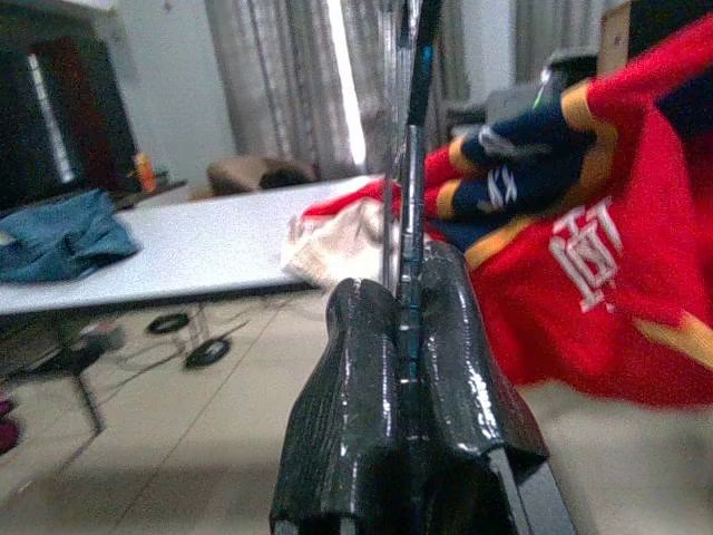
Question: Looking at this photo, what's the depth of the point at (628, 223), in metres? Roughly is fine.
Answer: 0.26

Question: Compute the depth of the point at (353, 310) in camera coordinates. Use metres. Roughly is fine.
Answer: 0.08

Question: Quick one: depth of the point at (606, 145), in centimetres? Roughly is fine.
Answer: 30

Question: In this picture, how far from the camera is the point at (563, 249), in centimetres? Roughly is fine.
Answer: 33

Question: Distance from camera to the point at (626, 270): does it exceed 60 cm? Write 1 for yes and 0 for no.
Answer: 0

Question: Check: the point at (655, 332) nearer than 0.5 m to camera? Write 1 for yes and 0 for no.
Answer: 1

